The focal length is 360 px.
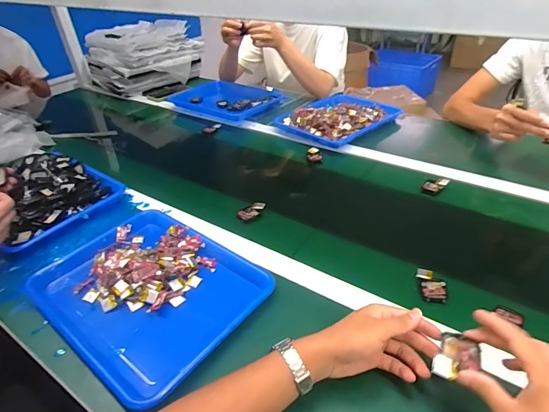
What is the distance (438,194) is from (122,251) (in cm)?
61.9

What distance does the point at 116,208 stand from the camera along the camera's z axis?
0.750 m

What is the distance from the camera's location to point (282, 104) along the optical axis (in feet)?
3.752

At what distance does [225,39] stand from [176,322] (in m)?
0.892

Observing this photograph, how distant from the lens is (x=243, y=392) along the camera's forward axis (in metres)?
0.364

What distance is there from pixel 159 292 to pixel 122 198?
311 millimetres

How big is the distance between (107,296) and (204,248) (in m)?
0.162

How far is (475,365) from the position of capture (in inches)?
14.30

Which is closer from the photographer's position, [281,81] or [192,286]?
[192,286]

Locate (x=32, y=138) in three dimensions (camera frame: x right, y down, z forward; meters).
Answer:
(-0.629, -0.175, 0.961)

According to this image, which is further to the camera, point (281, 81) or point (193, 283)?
point (281, 81)

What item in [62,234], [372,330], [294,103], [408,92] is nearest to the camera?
[372,330]

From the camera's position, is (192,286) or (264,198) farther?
(264,198)

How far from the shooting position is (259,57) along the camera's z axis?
1367mm

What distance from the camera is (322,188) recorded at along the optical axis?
1.392 metres

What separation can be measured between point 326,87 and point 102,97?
946mm

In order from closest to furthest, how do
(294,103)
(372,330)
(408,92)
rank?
(372,330) < (294,103) < (408,92)

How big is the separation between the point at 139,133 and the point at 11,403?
100.4 cm

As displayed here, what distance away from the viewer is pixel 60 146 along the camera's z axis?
1036mm

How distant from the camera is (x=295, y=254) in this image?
62.3 centimetres

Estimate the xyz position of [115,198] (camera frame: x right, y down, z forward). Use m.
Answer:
(-0.329, -0.015, 0.760)

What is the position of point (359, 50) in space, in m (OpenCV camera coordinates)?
(0.584, -1.062, 2.496)

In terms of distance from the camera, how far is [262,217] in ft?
2.325
